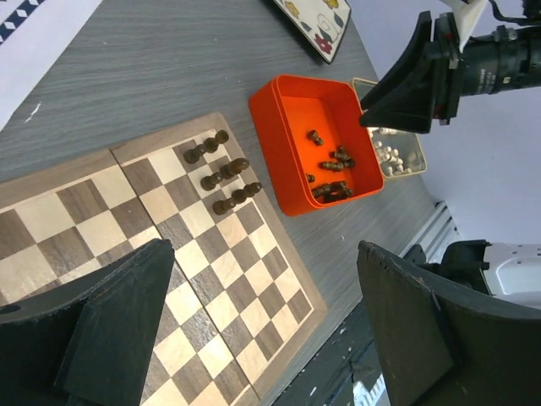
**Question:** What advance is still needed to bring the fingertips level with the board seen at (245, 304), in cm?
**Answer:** 6.2

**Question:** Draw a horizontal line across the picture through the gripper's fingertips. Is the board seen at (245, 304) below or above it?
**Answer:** below

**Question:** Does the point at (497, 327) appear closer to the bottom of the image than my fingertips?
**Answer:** yes

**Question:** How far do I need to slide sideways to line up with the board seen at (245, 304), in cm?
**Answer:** 2.3 left

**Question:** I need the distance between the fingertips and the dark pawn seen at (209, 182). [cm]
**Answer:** 21.2

